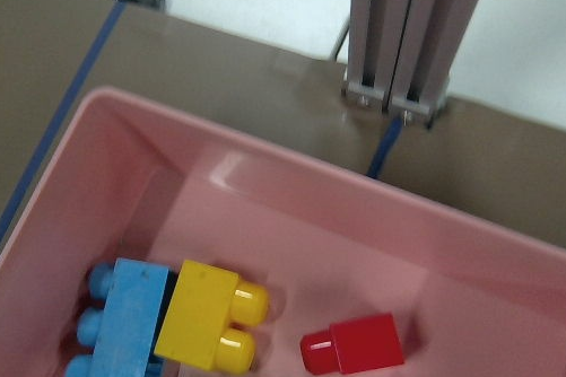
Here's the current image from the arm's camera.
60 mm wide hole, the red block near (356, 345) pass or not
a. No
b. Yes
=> b
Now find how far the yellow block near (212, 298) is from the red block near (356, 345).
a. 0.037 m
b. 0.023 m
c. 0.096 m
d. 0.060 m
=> c
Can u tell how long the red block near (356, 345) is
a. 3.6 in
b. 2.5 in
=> b
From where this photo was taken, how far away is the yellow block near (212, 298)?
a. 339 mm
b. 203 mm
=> a
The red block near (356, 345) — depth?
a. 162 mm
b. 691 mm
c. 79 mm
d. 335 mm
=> d
